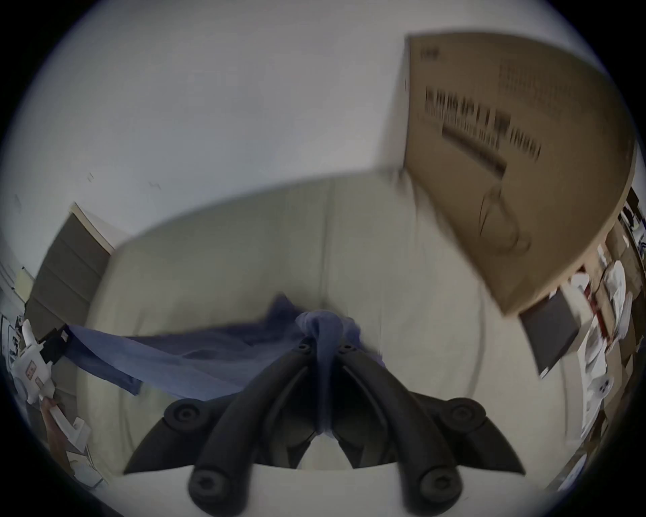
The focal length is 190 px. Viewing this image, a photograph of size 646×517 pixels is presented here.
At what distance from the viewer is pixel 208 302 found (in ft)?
1.13

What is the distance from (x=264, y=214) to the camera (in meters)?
0.49

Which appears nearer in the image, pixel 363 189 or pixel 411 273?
pixel 411 273

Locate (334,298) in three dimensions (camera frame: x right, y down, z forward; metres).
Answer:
(0.020, 0.069, 0.325)

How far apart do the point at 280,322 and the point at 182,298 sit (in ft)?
0.86

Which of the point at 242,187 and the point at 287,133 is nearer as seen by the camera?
the point at 287,133

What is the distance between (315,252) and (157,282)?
44.8cm

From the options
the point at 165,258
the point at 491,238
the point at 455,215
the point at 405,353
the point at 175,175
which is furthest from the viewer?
the point at 175,175

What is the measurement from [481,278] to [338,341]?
38.2cm

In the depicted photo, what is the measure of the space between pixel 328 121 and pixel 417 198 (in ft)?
1.15

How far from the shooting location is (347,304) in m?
0.32

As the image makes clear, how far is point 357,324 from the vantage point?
0.29 metres

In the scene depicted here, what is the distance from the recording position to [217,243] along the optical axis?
0.45 metres

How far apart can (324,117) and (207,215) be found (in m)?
0.47

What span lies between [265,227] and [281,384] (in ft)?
1.42

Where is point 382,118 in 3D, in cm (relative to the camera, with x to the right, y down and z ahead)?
(19.1, -44.7, 48.5)

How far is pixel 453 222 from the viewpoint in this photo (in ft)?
1.32

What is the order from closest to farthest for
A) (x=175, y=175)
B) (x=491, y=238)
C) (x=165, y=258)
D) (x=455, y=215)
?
(x=491, y=238) < (x=455, y=215) < (x=165, y=258) < (x=175, y=175)

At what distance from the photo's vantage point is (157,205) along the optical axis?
0.57 meters

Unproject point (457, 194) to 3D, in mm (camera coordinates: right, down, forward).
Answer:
(329, -158, 374)

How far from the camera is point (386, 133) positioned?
526 mm

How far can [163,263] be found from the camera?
43.7cm

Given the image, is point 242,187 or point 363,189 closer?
point 363,189
